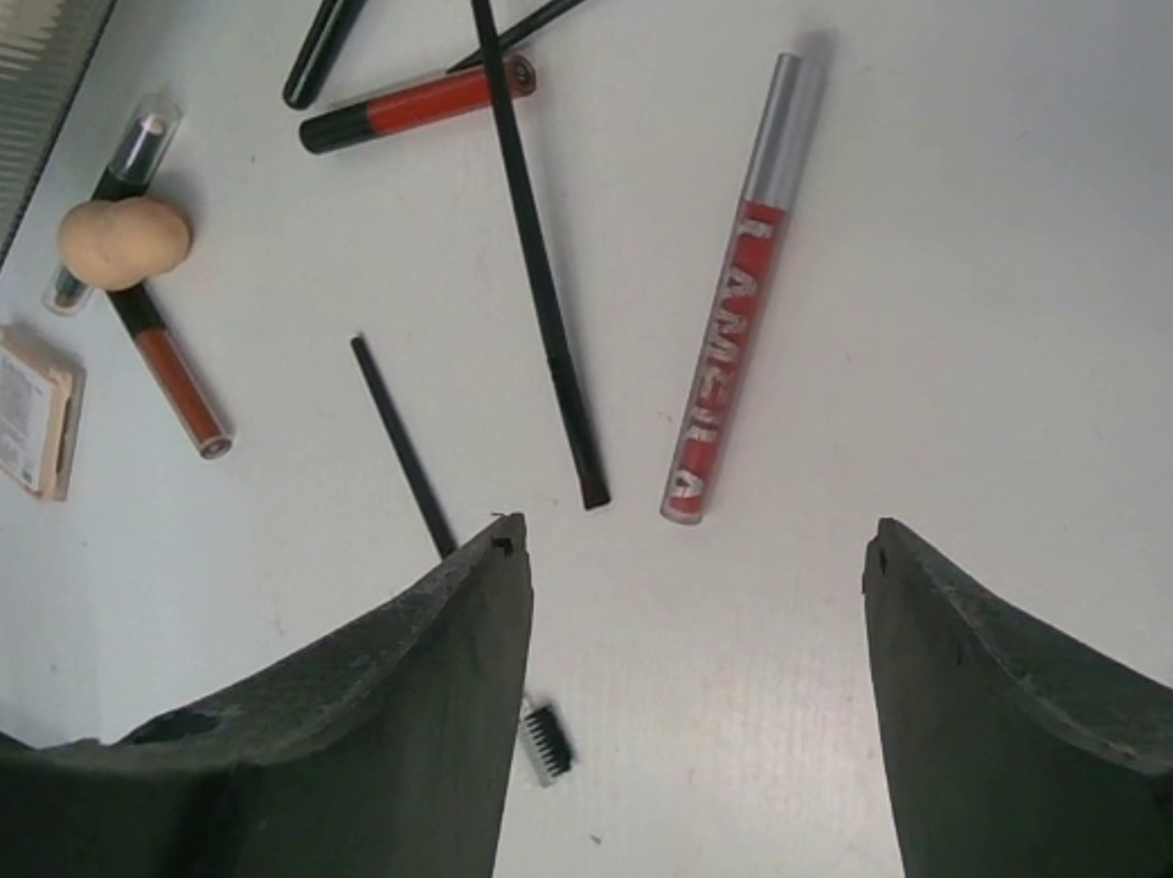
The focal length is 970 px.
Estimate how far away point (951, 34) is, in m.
0.243
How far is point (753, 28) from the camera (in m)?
0.272
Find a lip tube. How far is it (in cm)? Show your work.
Position in the image: (768, 192)
Endpoints: (680, 523), (805, 60)
Apparent span = √((805 - 680)² + (523 - 60)²) = 480 px
True span ≈ 13.2 cm
Distance = focal length × true span / apparent span = 970 × 13.2 / 480 = 26.7 cm
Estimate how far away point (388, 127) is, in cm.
33.6
